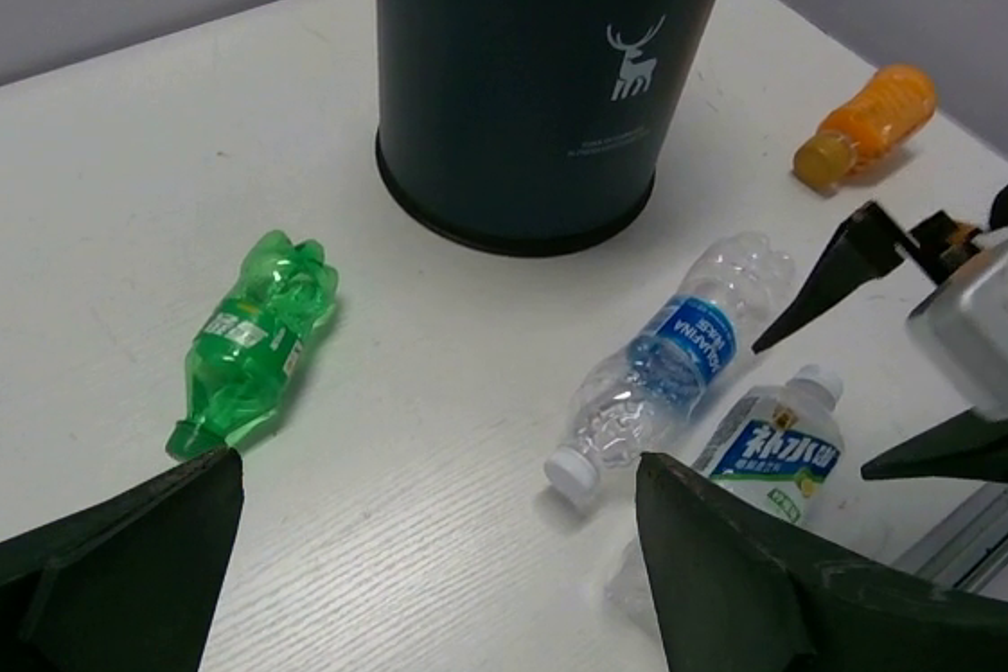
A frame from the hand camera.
Prompt: Name the side of the white deer logo where the orange bottle at (895, 103) isn't, left or right.
A. left B. right
Response: A

Prompt: Which object has less sideways clearance from the picture's right border, the orange bottle at (895, 103) or the white deer logo?
A. the white deer logo B. the orange bottle
Response: B

